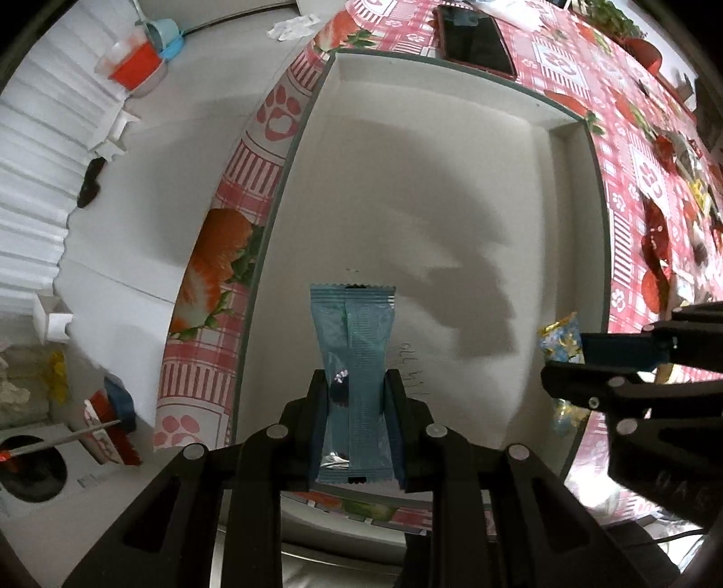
The nearer to the camera, of the point at (x=350, y=178) and the point at (x=260, y=309), is the point at (x=260, y=309).
Weighing the point at (x=414, y=325) against the point at (x=126, y=378) for camera distance, the nearer is the point at (x=414, y=325).
Given the point at (x=299, y=466) and the point at (x=525, y=144), the farther one from the lens is the point at (x=525, y=144).
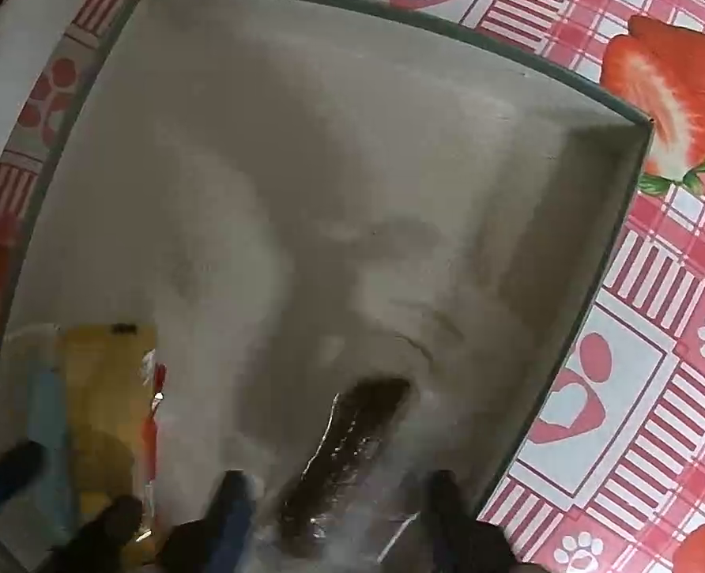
The nearer to the camera, of the point at (x=582, y=464) and the point at (x=344, y=137), is the point at (x=582, y=464).
Given the point at (x=316, y=32) and the point at (x=465, y=491), the farther one from the lens is the point at (x=316, y=32).
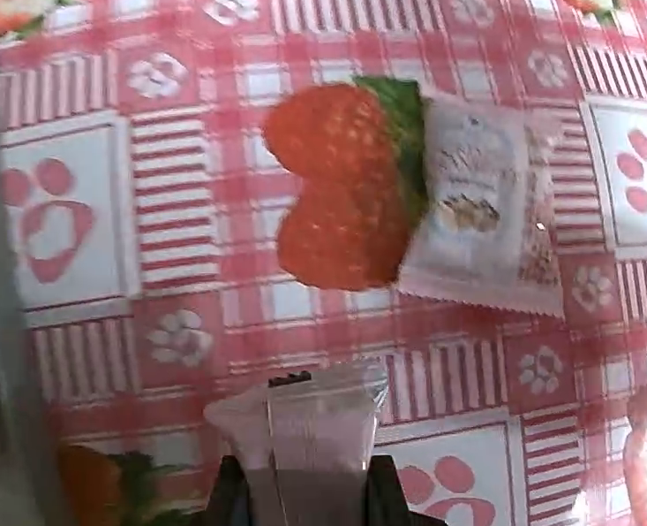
The nearer to the camera, of the point at (x=293, y=487) and the point at (x=319, y=294), is the point at (x=293, y=487).
Given the point at (x=400, y=522) and the point at (x=303, y=273), the farther one from the lens is the point at (x=303, y=273).
